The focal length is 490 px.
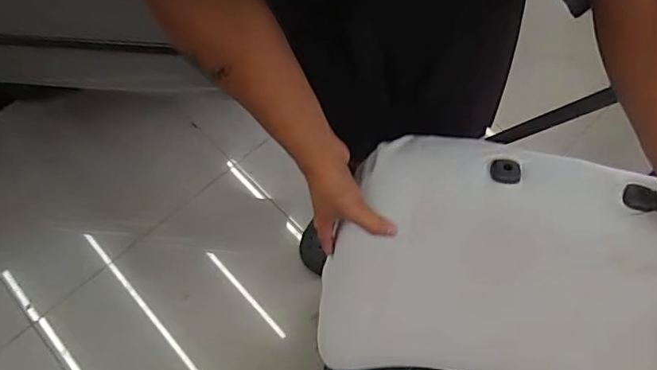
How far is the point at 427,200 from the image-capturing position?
569mm

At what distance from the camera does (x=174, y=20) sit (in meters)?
0.453

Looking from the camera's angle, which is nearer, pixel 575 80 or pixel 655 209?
pixel 655 209

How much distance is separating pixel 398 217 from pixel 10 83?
139.5 centimetres

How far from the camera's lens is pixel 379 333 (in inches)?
29.06

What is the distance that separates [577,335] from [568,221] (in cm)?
17.4

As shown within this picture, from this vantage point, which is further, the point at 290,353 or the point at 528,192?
the point at 290,353

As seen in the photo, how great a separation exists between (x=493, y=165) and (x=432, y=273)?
0.162 meters

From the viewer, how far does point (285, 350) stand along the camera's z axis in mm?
1225

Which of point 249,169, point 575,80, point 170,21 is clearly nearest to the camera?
point 170,21

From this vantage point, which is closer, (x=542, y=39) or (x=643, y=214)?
(x=643, y=214)

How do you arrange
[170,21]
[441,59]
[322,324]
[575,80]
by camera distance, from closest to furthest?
[170,21] → [441,59] → [322,324] → [575,80]

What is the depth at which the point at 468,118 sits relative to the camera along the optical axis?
0.720 m

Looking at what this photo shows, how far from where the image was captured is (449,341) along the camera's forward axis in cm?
70.2

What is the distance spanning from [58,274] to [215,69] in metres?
1.355

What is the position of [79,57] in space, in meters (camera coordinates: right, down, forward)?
(-0.775, -0.396, 1.614)

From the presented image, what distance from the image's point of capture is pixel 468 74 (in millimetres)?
654

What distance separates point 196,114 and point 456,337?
1.018 m

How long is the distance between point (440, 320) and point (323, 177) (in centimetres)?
28.8

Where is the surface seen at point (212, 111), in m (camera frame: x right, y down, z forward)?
(-0.330, -0.212, 1.455)

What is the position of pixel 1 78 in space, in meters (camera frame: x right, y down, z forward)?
(-0.936, -0.305, 1.498)

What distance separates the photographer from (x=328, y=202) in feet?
1.784

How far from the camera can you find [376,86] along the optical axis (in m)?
0.666
